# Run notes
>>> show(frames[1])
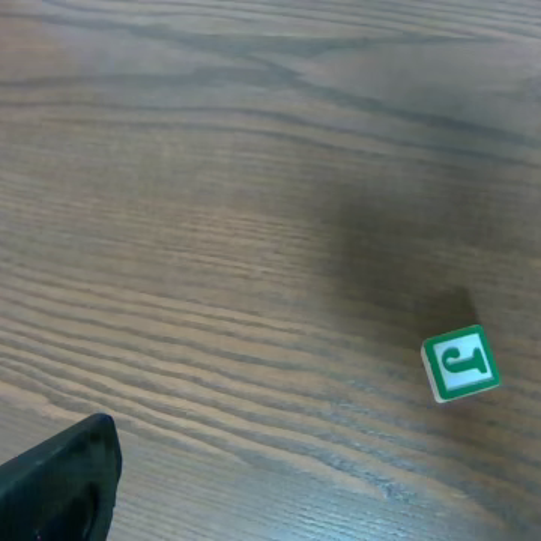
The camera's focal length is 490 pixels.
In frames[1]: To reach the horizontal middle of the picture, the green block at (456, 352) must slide left.
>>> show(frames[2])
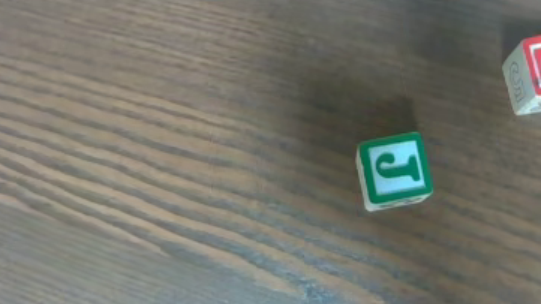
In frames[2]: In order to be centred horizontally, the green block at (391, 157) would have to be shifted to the left.
